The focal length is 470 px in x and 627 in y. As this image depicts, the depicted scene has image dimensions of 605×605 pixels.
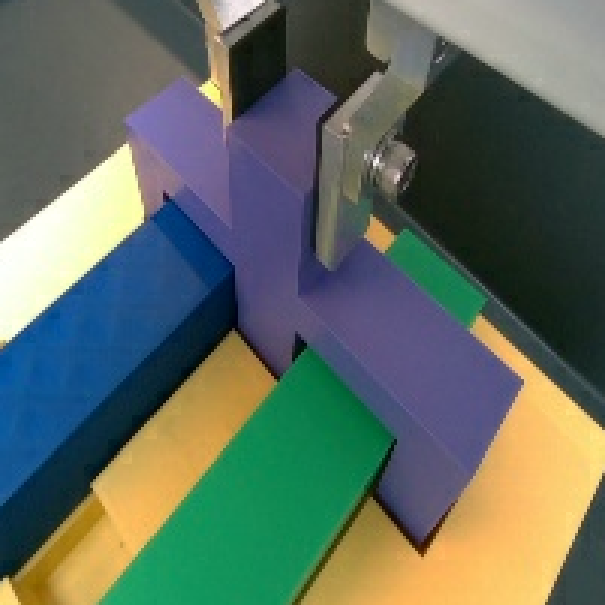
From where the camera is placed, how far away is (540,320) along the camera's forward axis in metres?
0.269

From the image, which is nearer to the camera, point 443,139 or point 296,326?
point 296,326

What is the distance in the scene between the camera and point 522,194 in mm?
254

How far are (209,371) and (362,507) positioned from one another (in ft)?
0.226

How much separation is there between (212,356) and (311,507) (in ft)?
0.223

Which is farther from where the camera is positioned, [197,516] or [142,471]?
[142,471]

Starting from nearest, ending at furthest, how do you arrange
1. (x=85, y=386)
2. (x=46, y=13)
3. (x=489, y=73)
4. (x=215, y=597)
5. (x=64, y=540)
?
(x=215, y=597), (x=85, y=386), (x=64, y=540), (x=489, y=73), (x=46, y=13)

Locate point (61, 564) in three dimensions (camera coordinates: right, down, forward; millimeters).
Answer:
(-93, 76, 174)

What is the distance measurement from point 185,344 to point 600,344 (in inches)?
8.38

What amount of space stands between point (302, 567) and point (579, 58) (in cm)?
11.2

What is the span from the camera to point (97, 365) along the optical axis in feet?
0.502

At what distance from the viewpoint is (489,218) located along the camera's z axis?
26.9cm

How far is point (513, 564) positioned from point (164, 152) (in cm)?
16.8

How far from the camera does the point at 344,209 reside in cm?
12.7

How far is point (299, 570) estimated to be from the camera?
0.436ft

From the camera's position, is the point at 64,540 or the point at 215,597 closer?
the point at 215,597

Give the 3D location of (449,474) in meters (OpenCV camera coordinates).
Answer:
(0.042, 0.037, 0.138)

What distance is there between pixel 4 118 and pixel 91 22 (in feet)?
0.308

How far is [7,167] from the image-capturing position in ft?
0.938

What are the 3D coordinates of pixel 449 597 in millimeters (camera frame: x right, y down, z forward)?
(49, 74, 160)

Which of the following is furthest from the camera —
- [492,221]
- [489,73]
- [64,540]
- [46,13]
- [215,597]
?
[46,13]

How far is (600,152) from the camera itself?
225 millimetres

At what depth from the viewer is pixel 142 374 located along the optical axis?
0.159m
